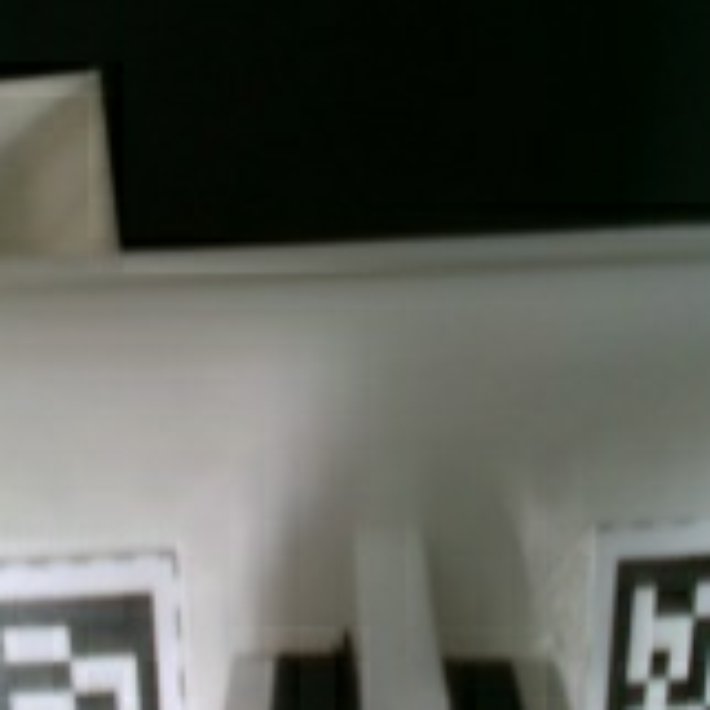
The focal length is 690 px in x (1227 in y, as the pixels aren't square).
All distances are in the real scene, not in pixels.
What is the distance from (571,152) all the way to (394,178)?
32 mm

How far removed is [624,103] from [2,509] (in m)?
0.107

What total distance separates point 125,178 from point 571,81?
0.269 feet

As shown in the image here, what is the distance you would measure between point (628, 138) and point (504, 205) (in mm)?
23

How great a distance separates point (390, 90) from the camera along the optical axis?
0.126 m

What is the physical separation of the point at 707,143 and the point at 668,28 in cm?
1.5

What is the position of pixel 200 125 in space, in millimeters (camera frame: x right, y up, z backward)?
(-28, 24, -127)

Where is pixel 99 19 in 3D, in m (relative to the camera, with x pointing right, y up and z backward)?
(-0.046, 0.034, -0.123)

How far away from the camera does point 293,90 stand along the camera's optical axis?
0.413 feet

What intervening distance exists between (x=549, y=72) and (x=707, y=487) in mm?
59

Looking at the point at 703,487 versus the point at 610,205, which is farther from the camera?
the point at 610,205

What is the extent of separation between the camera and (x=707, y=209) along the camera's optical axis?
131 mm

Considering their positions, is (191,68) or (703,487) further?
(191,68)

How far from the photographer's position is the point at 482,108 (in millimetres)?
127

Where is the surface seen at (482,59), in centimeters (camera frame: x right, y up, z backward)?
(2.3, 3.0, -12.5)

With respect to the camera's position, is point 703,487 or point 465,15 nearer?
point 703,487

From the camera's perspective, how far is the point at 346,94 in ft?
0.414

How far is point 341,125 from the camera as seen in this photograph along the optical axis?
0.127 meters

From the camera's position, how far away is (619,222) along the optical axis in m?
0.131

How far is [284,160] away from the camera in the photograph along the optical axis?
0.422ft

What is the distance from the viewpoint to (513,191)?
0.426ft
